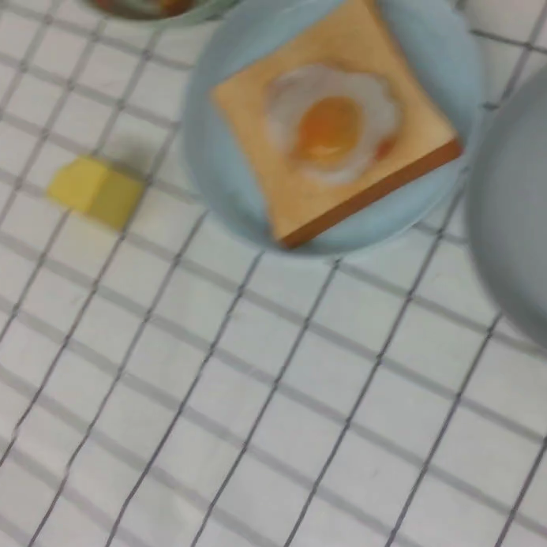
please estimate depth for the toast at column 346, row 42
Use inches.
About 16.2 in

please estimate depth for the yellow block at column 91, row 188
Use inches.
About 17.1 in

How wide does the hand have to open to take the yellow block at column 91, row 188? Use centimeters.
About 3.4 cm

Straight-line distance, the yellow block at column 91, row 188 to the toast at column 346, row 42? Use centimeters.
About 17.6 cm

